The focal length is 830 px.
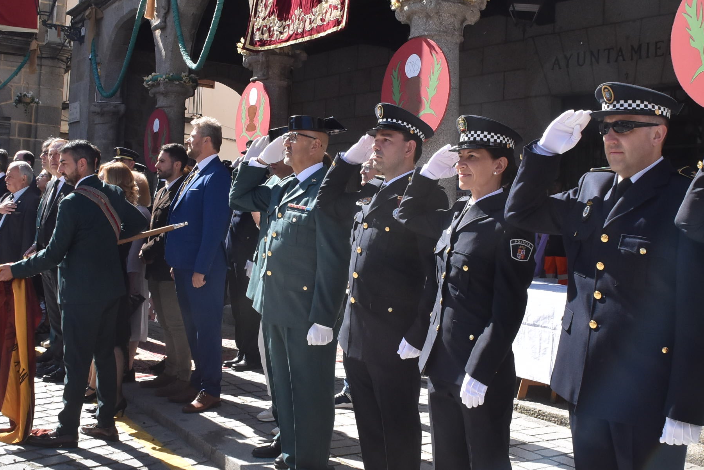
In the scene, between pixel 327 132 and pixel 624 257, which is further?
pixel 327 132

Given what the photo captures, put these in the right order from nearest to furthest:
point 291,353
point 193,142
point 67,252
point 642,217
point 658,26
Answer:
point 642,217
point 291,353
point 67,252
point 193,142
point 658,26

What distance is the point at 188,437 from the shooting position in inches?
217

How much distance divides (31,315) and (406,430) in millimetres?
3013

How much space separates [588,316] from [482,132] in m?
0.86

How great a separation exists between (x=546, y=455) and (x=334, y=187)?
2261mm

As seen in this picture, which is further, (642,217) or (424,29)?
(424,29)

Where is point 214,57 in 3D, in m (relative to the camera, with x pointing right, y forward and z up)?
(-2.78, 16.80, 3.61)

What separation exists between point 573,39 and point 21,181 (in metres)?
7.15

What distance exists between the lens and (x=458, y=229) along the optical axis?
336 centimetres

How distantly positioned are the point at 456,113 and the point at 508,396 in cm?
495

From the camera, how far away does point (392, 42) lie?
14.5 metres

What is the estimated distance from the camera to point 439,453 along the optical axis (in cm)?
345

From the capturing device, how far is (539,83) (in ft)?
37.7

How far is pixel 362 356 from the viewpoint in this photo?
3.75m

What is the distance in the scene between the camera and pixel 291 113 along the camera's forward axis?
57.7 ft

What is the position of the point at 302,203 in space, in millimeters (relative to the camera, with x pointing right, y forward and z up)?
(-273, 4561, 173)

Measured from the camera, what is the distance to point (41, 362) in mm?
7781

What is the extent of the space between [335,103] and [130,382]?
9.66 m

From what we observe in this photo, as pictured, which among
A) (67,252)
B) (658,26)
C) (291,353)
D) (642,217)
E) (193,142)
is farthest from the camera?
(658,26)

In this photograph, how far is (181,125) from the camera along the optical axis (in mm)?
13384

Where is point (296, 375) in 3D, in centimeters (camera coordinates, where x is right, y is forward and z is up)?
(-28, 432, -72)
